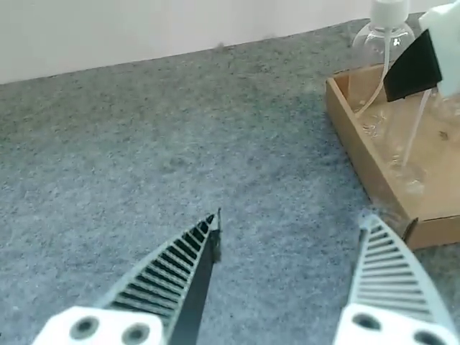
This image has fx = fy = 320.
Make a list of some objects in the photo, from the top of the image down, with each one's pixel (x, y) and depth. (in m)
clear plastic bottle: [387, 34], 0.218 m
brown cardboard box: [431, 218], 0.186 m

